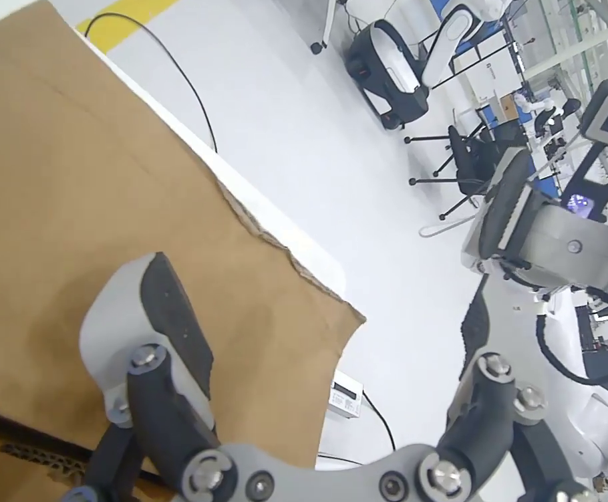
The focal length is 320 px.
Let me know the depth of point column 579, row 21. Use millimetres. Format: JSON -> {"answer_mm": 4159}
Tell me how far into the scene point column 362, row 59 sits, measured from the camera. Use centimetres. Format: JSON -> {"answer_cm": 215.6}
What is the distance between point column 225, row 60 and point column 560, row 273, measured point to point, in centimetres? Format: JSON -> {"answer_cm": 157.1}
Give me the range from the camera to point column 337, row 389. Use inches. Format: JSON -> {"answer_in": 48.2}
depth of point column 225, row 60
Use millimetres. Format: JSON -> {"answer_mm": 1411}
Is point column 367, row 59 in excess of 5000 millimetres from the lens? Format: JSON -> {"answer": false}
